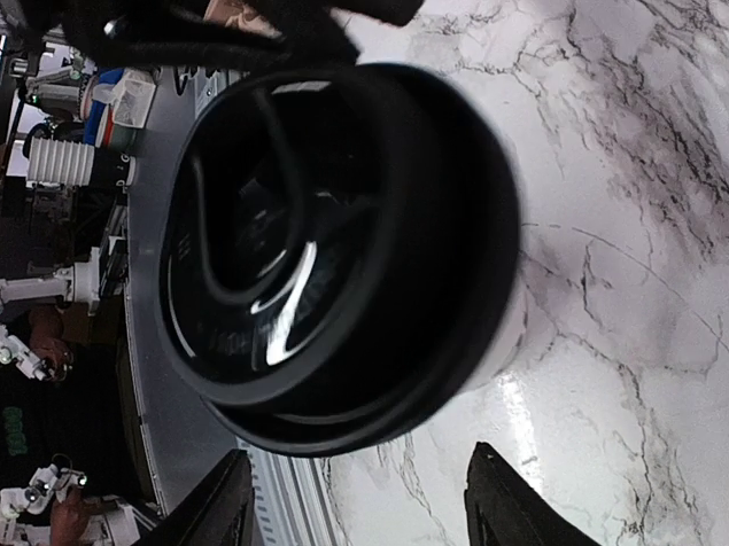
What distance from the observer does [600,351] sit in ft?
0.44

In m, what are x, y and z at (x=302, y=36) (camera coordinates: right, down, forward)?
(-0.013, -0.049, 0.072)

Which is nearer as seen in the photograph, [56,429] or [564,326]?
[564,326]

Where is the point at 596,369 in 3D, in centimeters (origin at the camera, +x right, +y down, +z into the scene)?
(9.2, 3.8, 13.5)

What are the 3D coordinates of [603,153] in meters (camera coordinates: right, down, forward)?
(0.096, -0.048, 0.135)

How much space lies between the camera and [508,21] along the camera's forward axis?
16.2 cm

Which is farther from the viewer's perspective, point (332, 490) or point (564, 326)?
point (332, 490)

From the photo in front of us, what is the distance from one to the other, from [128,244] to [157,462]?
1.359 feet

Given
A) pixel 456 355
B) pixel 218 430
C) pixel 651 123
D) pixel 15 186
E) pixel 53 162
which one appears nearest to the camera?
pixel 456 355

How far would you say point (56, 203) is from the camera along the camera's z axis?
96.38 inches

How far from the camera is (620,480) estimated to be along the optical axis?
12.1 centimetres

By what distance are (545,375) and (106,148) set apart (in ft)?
2.69

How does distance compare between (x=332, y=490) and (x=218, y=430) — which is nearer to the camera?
(x=332, y=490)

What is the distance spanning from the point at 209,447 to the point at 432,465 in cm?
29.7

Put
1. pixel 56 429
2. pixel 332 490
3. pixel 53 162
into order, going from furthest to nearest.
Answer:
pixel 56 429 > pixel 53 162 > pixel 332 490

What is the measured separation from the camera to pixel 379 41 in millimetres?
224

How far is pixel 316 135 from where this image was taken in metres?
0.08

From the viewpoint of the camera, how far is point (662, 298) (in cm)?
11.8

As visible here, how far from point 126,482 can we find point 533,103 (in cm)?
105.8

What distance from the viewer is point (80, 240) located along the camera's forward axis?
2543 mm

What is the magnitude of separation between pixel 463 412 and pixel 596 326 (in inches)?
2.95

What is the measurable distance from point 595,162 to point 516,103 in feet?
0.15

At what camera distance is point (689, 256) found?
0.364 ft
